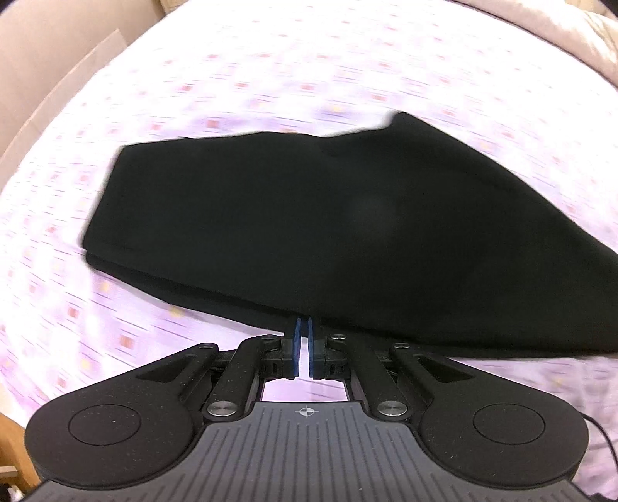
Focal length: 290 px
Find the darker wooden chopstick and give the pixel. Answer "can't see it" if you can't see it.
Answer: can't see it
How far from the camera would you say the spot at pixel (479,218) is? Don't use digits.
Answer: Nineteen centimetres
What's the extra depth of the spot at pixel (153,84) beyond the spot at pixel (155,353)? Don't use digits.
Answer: Fourteen centimetres
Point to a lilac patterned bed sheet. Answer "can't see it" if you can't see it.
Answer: (232,77)
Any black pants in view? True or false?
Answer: True
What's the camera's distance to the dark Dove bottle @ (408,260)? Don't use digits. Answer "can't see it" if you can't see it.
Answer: can't see it
